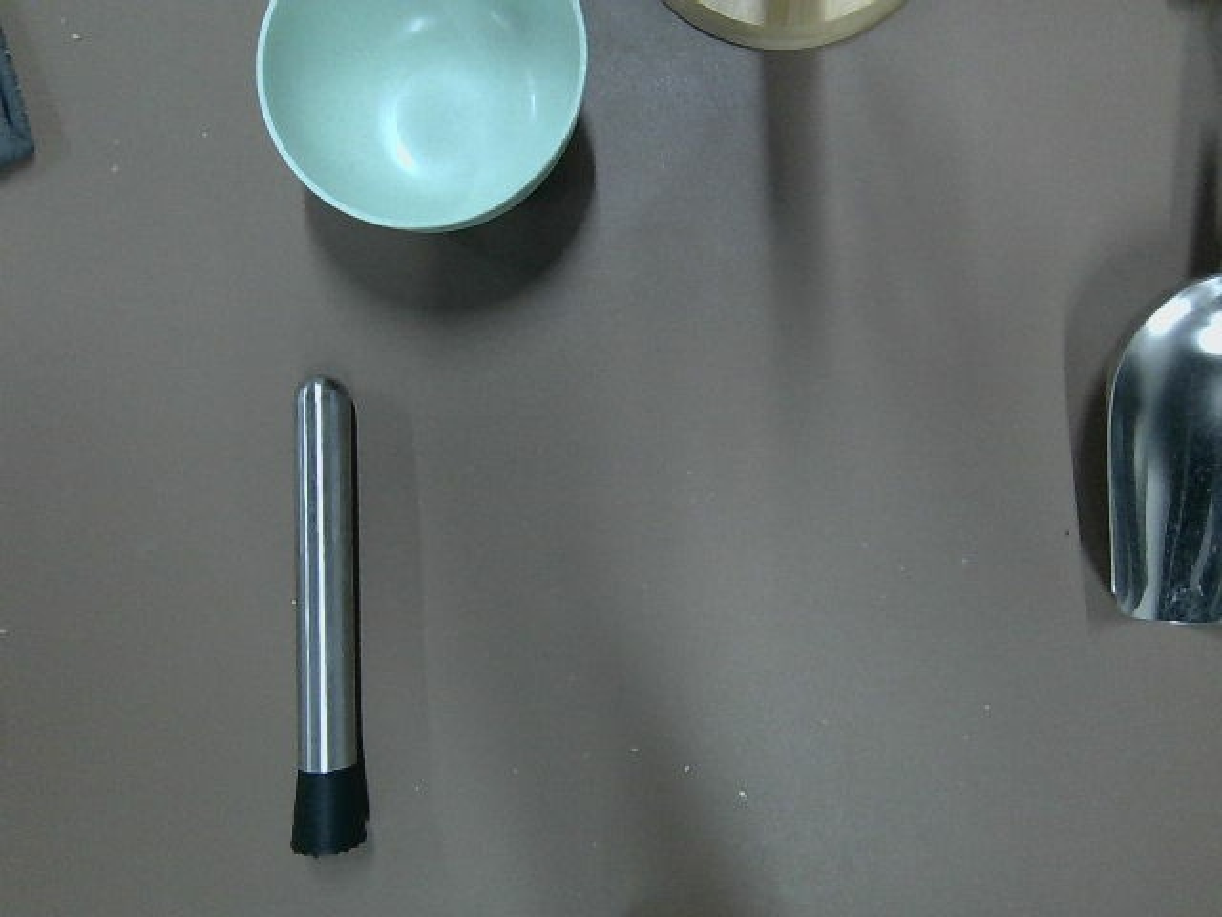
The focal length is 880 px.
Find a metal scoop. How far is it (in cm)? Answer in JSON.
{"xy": [1165, 396], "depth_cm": 35.0}
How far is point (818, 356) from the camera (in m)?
0.39
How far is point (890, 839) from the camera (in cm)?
38.7
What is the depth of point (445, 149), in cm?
40.0
